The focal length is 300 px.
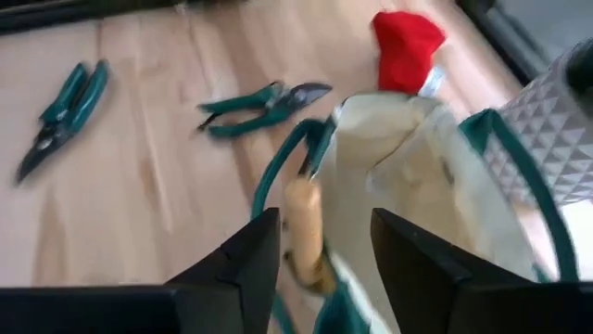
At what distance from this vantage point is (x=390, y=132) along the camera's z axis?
0.256 metres

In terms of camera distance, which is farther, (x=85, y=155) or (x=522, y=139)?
(x=85, y=155)

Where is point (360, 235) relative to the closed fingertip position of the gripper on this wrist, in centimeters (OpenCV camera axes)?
(4.9, 5.0, 19.8)

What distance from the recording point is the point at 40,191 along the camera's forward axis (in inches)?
12.51

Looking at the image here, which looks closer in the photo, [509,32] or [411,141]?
[411,141]

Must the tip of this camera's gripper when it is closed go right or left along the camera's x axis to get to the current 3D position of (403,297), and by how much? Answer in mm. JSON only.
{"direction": "right", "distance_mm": 17}

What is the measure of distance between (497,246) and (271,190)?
0.214 meters

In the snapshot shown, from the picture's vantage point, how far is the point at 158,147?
13.77 inches

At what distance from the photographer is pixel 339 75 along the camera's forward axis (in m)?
0.414

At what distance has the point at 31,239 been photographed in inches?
11.67

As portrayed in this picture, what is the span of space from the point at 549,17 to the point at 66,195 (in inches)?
28.45

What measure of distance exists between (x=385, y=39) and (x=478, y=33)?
19.9 centimetres

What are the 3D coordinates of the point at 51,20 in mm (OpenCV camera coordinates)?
(-345, -201, 409)

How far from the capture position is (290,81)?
404mm

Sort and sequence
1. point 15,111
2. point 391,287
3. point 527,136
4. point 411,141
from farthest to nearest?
point 15,111 > point 527,136 > point 411,141 > point 391,287

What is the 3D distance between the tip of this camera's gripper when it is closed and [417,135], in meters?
0.170

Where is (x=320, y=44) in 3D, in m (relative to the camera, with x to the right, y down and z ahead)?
(0.026, -0.177, 0.435)

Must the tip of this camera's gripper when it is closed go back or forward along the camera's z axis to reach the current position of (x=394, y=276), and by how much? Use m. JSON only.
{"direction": "back", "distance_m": 0.023}

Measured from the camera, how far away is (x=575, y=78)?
0.848 ft

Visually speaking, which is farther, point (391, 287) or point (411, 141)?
point (411, 141)

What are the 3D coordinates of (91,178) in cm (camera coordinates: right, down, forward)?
(-23.2, 1.2, 32.8)

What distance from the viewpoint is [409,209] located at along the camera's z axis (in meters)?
0.281

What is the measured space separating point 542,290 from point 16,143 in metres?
0.468

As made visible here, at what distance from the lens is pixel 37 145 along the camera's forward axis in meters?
0.327

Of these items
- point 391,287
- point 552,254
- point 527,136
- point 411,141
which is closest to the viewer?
point 391,287

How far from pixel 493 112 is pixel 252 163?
0.786 feet

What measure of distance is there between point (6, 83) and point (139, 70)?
156 mm
